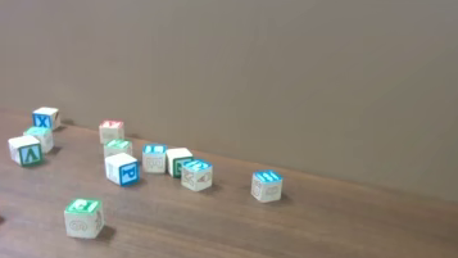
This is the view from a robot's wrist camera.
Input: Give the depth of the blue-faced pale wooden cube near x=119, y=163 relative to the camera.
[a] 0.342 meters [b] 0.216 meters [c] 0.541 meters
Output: [c] 0.541 meters
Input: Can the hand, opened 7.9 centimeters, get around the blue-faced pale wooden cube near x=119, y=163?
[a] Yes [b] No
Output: [a] Yes
